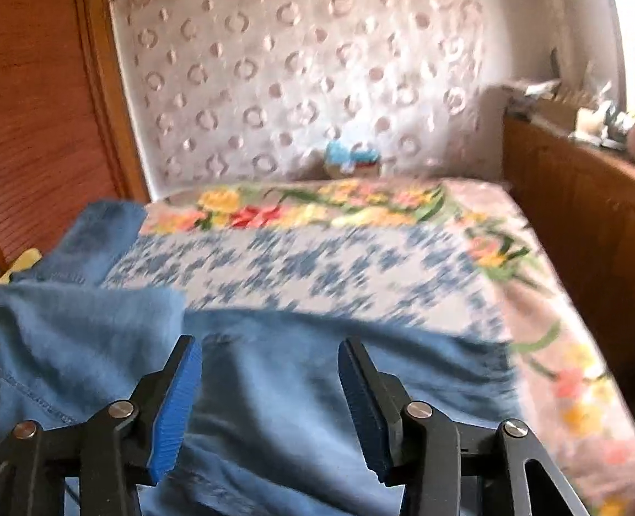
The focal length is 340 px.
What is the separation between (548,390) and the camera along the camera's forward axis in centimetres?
44.6

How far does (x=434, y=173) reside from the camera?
206.1cm

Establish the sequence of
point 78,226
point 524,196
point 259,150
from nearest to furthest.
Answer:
point 78,226 < point 524,196 < point 259,150

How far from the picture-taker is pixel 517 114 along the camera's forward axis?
1.671 meters

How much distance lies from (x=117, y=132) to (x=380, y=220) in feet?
3.763

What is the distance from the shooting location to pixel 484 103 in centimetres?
179.9

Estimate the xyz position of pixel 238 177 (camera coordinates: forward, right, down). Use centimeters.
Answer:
(221.8, -52.0, -54.3)

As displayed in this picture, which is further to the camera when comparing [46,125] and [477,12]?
[477,12]

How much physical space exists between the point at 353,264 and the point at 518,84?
183.4cm

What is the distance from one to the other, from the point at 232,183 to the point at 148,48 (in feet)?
3.794

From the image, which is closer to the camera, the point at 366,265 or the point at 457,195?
the point at 366,265

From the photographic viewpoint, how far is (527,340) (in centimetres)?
56.3

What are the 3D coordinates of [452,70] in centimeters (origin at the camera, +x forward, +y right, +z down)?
(172.6, 84.7, -111.1)

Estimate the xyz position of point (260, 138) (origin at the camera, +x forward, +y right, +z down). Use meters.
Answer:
(2.072, -0.348, -0.767)

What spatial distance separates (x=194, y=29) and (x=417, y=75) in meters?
1.409

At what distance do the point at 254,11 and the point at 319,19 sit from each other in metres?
0.400

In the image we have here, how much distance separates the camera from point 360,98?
1899 mm

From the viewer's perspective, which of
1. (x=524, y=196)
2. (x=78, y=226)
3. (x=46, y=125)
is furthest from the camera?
(x=524, y=196)

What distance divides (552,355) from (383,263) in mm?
378

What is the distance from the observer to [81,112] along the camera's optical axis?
1.007 metres

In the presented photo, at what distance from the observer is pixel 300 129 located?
202.8 cm

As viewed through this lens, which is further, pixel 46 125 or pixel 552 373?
pixel 46 125

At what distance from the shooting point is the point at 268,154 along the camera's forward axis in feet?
6.968
